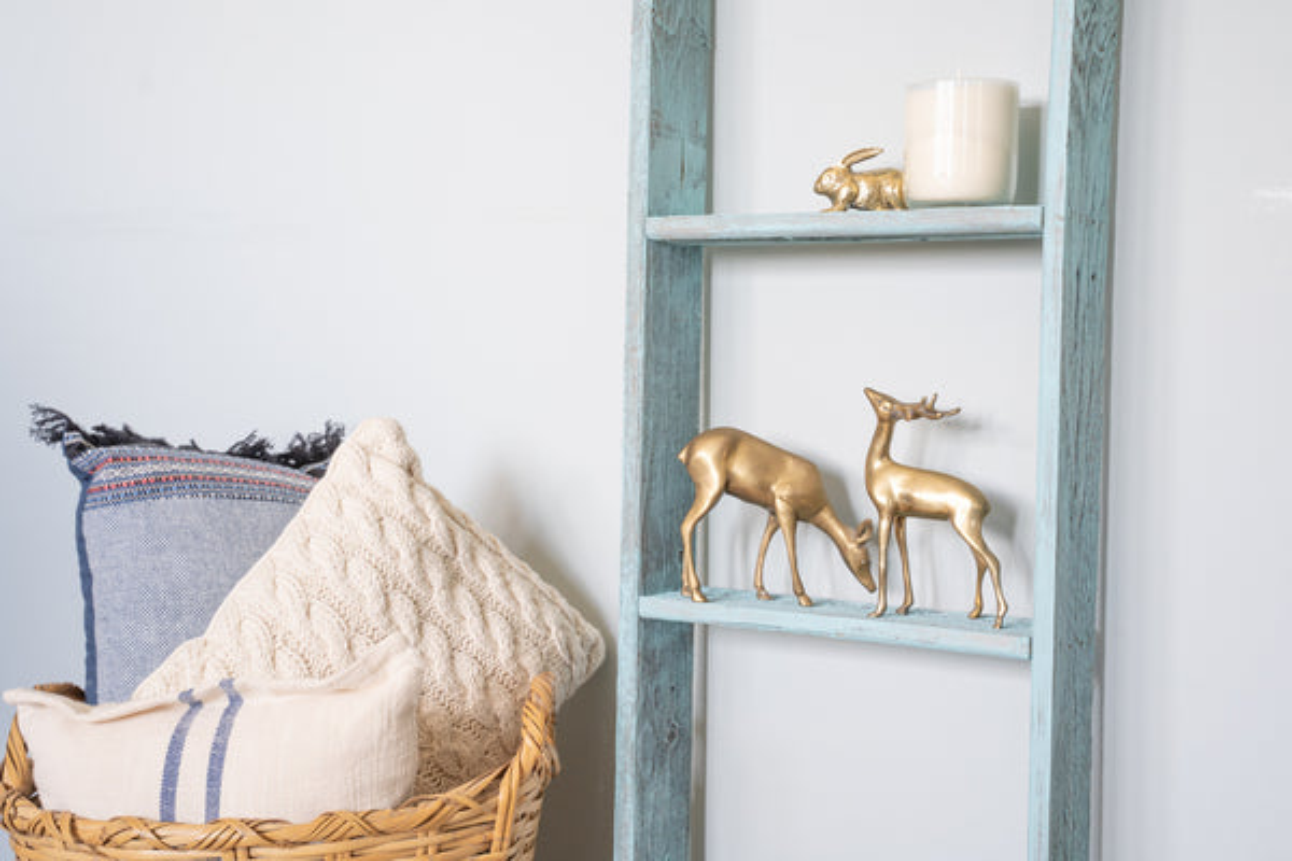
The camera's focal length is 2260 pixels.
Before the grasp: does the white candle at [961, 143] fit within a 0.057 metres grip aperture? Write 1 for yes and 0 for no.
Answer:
0
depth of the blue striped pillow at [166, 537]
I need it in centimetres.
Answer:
Roughly 227 centimetres from the viewpoint.
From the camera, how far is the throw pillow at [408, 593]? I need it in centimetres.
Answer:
That's 217 centimetres.
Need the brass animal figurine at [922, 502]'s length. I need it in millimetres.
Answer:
252 millimetres or so.
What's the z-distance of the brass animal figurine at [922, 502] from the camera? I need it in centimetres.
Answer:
The brass animal figurine at [922, 502] sits about 212 centimetres away.
